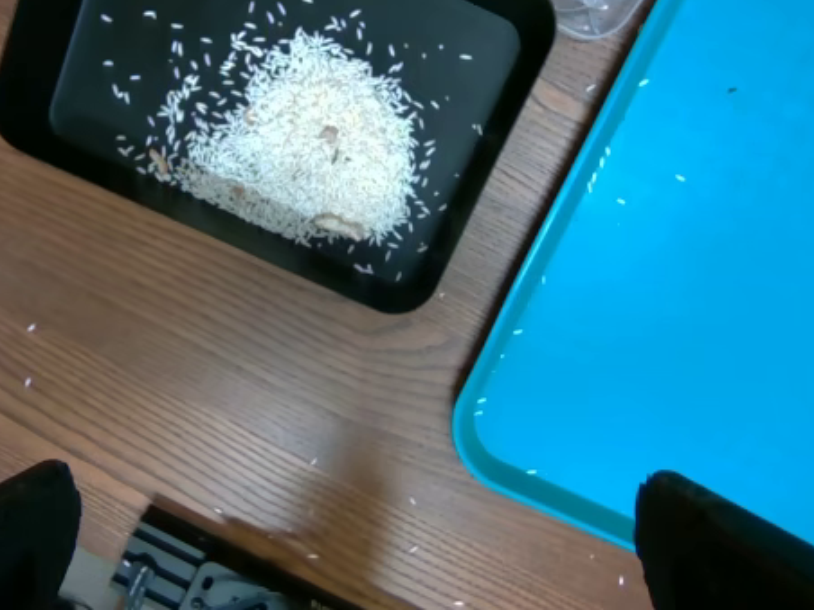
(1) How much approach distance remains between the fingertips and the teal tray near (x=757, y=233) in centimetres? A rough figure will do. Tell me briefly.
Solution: Around 25 cm to go.
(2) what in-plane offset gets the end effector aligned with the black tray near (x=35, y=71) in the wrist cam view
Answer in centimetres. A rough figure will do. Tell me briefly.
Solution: Translate 19 cm left and 4 cm up.
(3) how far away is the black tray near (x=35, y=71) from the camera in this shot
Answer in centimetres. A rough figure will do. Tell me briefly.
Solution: That's 34 cm.
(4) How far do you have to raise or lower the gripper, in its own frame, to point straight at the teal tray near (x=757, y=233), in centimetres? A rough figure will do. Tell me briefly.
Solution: It's 5 cm down in the gripper's frame.
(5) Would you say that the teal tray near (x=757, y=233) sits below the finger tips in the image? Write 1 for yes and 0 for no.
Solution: 0.
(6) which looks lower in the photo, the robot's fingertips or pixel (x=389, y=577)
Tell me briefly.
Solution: In the photo, pixel (x=389, y=577) appears lower than the robot's fingertips.
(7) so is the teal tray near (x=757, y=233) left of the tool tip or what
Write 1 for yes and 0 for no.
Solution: 0
